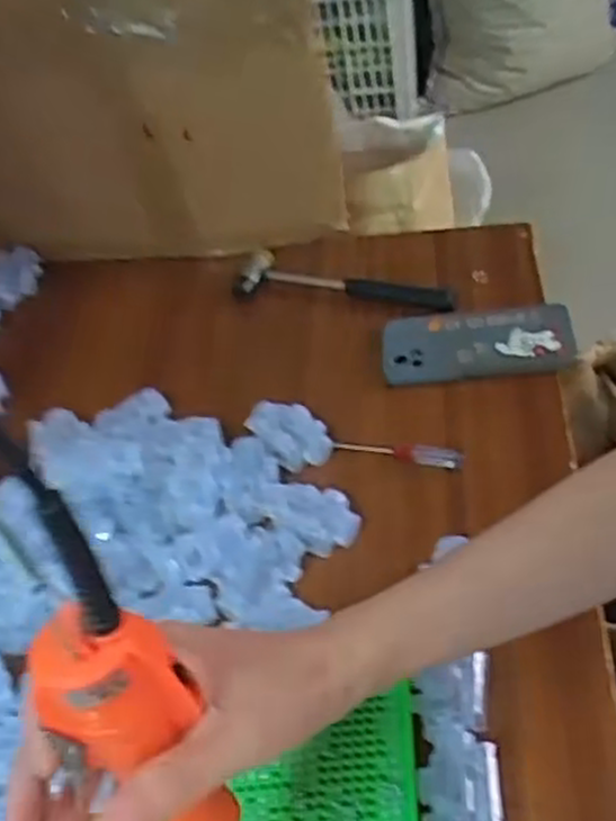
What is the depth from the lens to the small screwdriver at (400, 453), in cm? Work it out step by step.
Opposite edges: (333, 442), (462, 461)
True span across the view: about 10.1 cm
Span in pixels = sqrt((462 - 333)^2 + (461 - 442)^2) = 130 px
Focal length: about 860 px
Depth = focal length * true span / span in pixels = 860 * 10.1 / 130 = 66.8 cm
